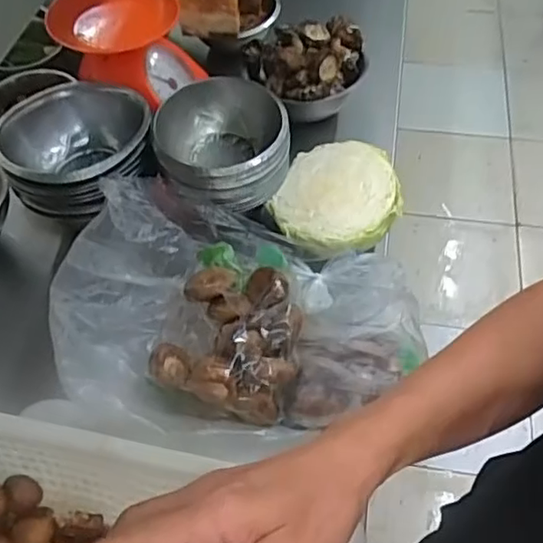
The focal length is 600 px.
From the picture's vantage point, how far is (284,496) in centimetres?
29.2

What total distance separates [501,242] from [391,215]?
3.963 ft

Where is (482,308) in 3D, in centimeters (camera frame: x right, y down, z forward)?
(57.7, 10.2, 162.9)

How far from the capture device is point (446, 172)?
190.9cm

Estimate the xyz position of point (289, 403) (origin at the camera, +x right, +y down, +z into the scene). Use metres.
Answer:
(0.018, 0.129, 0.583)

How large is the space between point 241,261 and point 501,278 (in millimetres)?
1219

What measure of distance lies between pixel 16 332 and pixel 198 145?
13.25 inches

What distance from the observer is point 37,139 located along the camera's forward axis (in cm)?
74.9

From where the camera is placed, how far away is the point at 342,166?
0.717 m

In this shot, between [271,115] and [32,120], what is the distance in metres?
0.285

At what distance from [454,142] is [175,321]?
1627 millimetres

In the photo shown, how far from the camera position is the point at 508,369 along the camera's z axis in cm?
37.6

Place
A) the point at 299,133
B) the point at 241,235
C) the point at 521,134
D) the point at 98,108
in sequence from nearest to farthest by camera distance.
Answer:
the point at 241,235 → the point at 98,108 → the point at 299,133 → the point at 521,134

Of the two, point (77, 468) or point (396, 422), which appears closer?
point (396, 422)

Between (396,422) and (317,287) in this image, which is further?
(317,287)

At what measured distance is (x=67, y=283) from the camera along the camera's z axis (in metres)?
0.604

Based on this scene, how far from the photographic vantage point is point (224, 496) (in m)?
0.296

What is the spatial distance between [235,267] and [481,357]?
0.317 m

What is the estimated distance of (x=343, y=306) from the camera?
2.008 feet

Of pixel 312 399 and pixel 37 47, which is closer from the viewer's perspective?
pixel 312 399

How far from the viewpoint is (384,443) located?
32.5 centimetres

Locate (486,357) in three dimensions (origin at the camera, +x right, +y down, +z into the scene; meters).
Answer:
(0.136, 0.055, 0.375)

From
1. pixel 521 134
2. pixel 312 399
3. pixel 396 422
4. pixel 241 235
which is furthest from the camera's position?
pixel 521 134
